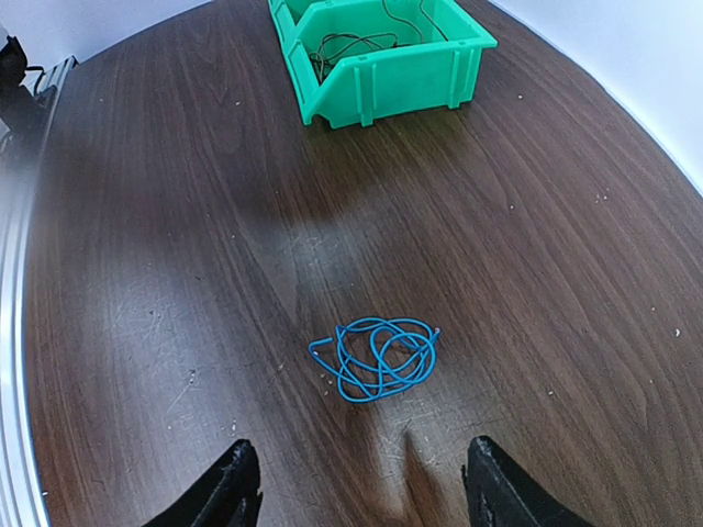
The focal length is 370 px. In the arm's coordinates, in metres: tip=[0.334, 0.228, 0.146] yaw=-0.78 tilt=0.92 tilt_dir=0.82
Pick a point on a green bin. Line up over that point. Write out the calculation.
Green bin: at (411, 59)
Going straight down, the gripper lands at: (370, 455)
Offset right in the image ≈ 0.043 m
Offset up in the image ≈ 0.283 m
Image right, in the arm's axes = (cos(yaw), sin(yaw)) = (cos(-0.78), sin(-0.78)) = (0.711, -0.703)
Image up, in the arm's axes = (-sin(yaw), cos(yaw)) = (0.703, 0.711)
Move = offset right · image right + offset up · image up = 0.043 · (0.711, -0.703) + 0.283 · (0.703, 0.711) = (0.230, 0.171) m
Goal = tip + move = (0.334, 0.228) + (0.230, 0.171) = (0.564, 0.399) m
Distance to move = √(0.230² + 0.171²) = 0.287 m
Lined up before moving (within 0.02 m)? 0.287 ≥ 0.02, so no
